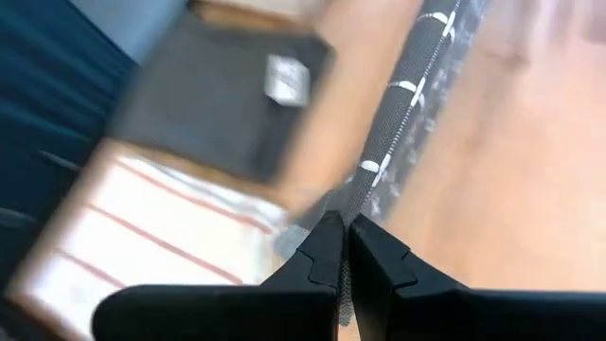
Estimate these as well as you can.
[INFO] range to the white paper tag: 368 mm
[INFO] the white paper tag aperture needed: 51 mm
